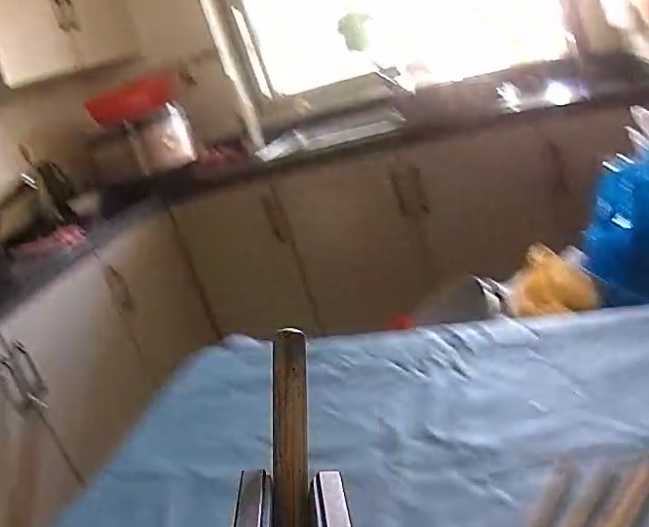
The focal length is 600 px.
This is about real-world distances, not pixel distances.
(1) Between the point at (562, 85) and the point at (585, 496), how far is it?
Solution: 1.44 m
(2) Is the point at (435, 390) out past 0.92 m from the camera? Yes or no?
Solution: no
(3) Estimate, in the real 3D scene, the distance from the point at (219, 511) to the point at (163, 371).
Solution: 1.24 m
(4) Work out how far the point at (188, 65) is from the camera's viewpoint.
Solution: 2.15 m
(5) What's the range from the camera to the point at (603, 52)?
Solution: 1.66 m
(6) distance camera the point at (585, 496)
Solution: 0.37 m
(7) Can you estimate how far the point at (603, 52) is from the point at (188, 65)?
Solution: 1.47 m
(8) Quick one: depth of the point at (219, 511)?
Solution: 0.46 m
